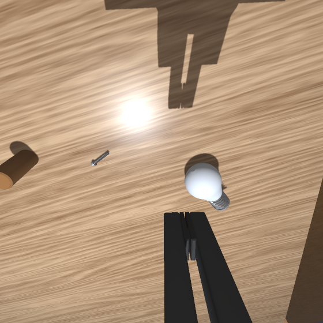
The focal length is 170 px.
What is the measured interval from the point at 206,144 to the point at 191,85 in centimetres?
7.8

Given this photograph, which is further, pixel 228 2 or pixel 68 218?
pixel 68 218

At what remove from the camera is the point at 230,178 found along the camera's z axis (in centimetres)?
26.0

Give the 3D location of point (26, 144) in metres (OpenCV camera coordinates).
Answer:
(-0.167, -0.020, 0.210)

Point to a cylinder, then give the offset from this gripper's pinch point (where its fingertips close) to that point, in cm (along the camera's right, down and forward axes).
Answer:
[17,168], offset (-17.1, -2.7, 8.7)

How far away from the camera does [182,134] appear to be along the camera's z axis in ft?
0.717

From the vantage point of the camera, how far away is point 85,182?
0.801ft

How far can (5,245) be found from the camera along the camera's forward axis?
0.299 meters

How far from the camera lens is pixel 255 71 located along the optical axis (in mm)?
187

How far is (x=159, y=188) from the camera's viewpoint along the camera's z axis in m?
0.260

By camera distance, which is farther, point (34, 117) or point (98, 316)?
point (98, 316)

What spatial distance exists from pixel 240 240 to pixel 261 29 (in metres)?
0.345

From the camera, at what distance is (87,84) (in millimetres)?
181

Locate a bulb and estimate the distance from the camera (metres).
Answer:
(206,185), 0.204 metres

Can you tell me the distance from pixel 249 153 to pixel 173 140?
0.367 ft

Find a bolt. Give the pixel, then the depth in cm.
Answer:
(95, 162), 22.3 cm

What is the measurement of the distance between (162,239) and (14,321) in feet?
1.630

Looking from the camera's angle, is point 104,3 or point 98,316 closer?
point 104,3

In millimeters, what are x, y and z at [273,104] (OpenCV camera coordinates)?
(137, -69, 207)

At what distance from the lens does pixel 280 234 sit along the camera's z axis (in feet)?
1.119
